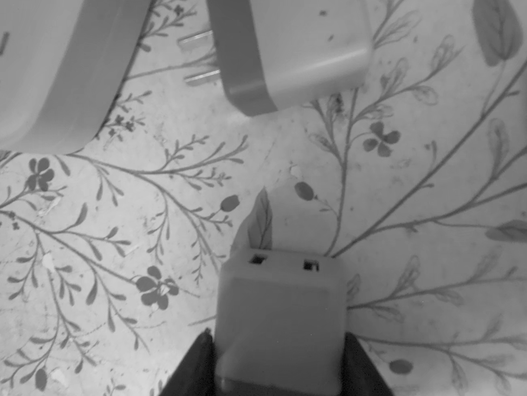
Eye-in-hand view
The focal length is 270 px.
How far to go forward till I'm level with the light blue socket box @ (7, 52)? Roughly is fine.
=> 4 cm
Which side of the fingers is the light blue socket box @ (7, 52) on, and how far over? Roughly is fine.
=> 9 cm left
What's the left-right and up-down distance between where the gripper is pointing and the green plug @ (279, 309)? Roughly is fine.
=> 0 cm right and 2 cm up
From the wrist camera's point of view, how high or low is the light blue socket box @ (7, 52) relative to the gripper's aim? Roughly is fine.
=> 9 cm up
